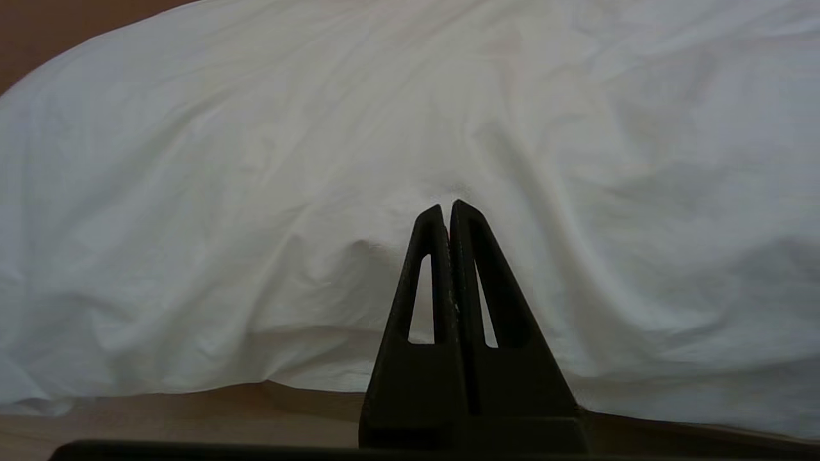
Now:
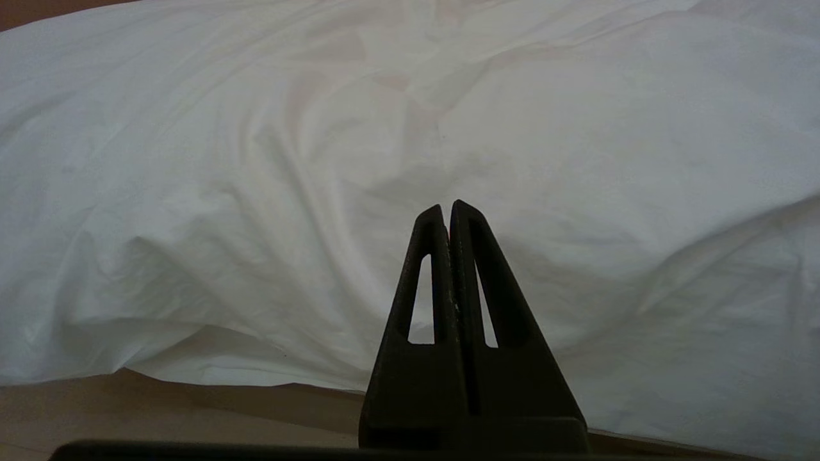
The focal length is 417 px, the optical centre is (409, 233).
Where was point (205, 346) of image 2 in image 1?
[351, 351]
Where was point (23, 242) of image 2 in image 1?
[207, 246]
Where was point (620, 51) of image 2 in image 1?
out of view
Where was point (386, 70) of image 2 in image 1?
[561, 64]
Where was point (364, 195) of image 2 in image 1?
[603, 194]
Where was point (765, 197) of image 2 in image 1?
out of view
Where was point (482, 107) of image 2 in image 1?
[729, 101]
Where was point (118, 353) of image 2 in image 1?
[272, 360]
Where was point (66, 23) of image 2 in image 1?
[182, 19]
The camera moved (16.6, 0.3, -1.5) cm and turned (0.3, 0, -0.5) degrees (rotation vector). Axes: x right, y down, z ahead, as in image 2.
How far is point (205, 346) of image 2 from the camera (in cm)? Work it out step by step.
Same point in image 1: (351, 351)
Lens distortion: small
Without the rotation = (351, 351) rotated by (-0.3, 0, 0.5) degrees = (350, 353)
Disparity in x = 350 - 205 = 145 px
Pixels from centre = 350 - 409 = -59 px
Depth = (focal length * move right - pixels from centre * move ahead) / disparity = (417 * 16.6 - (-59) * (-1.5)) / 145 = (6922.2 - 88.5) / 145 = 6833.7 / 145 = 47.1 cm
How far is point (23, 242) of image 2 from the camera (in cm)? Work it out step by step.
Same point in image 1: (207, 246)
Lens distortion: small
Without the rotation = (207, 246) rotated by (-0.3, 0, 0.5) degrees = (207, 246)
Disparity in x = 207 - 23 = 184 px
Pixels from centre = 207 - 409 = -202 px
Depth = (focal length * move right - pixels from centre * move ahead) / disparity = (417 * 16.6 - (-202) * (-1.5)) / 184 = (6922.2 - 303) / 184 = 6619.2 / 184 = 36.0 cm
